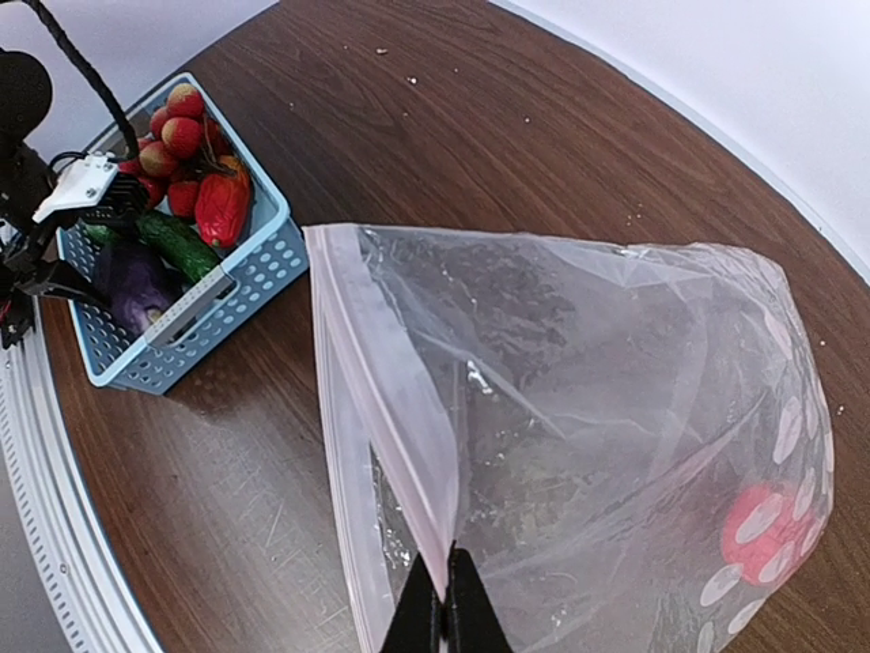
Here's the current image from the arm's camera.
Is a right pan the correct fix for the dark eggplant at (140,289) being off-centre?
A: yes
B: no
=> B
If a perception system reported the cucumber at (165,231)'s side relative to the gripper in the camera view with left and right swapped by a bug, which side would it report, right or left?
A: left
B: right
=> B
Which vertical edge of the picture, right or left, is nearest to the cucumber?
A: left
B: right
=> A
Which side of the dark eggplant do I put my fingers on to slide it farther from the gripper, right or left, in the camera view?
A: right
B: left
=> A
